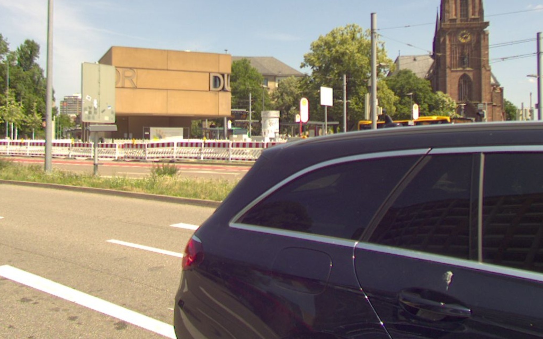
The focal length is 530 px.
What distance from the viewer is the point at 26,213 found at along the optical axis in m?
9.34

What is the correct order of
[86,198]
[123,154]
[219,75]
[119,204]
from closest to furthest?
[119,204] → [86,198] → [123,154] → [219,75]

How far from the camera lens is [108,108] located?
48.5ft

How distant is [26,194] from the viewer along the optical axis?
493 inches

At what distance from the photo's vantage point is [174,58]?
38129mm

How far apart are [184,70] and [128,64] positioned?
13.6 ft

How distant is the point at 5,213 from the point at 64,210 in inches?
40.3

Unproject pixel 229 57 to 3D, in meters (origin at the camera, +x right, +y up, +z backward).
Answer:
(-3.42, 8.42, -40.00)

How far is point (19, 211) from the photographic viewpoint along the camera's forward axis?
31.5 feet

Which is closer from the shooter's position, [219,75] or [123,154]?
[123,154]

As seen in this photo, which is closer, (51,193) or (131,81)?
(51,193)

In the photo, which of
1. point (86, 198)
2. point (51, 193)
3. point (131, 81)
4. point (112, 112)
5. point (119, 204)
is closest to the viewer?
point (119, 204)

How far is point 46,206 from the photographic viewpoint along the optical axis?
10313 mm

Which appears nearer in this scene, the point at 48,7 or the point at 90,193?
the point at 90,193

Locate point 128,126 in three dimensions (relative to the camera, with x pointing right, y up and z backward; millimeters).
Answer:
(-11341, 3242, -40415)

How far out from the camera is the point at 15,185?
14072 mm

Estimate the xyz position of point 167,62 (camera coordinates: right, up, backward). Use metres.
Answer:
(-7.81, 7.70, -37.93)

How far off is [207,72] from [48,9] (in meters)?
24.2

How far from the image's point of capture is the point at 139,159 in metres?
30.2

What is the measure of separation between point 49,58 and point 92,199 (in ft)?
21.0

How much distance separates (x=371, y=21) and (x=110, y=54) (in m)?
19.6

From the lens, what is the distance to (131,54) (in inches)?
1448

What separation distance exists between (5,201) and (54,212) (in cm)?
217
